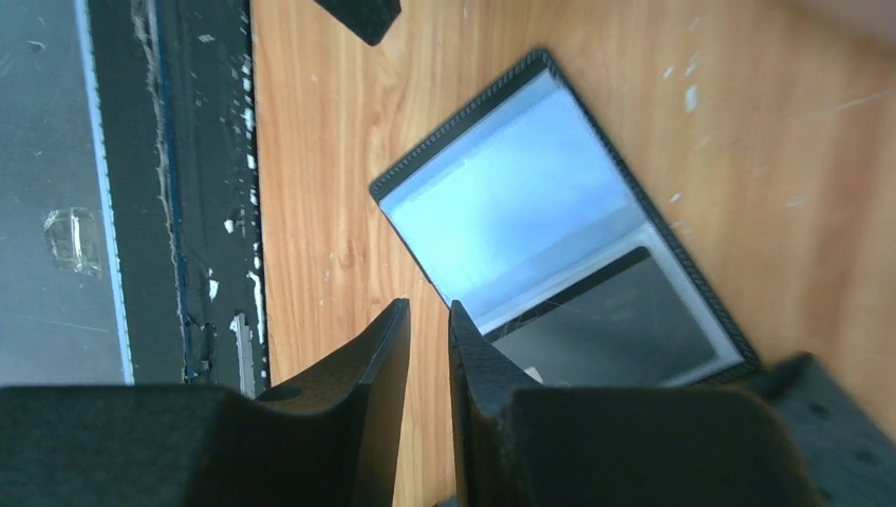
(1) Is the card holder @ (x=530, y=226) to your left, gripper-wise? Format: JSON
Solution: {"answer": false}
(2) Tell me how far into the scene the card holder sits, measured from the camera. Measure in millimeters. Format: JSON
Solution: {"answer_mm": 196}
